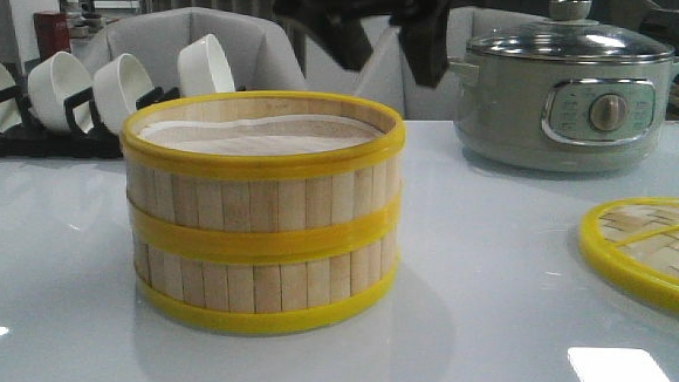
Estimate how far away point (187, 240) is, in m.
0.380
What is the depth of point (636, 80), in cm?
62.7
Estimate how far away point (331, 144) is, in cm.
52.7
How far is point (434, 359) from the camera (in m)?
0.382
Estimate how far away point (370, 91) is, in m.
1.035
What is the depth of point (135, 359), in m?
0.383
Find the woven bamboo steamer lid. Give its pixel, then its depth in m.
(633, 241), 0.473 m
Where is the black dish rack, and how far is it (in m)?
(0, 118), 0.849 m
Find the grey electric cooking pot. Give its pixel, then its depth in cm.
(569, 93), 62.8 cm
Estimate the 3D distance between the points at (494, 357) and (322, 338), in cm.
11.6
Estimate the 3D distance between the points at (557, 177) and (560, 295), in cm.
28.7
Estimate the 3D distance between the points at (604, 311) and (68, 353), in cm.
38.7
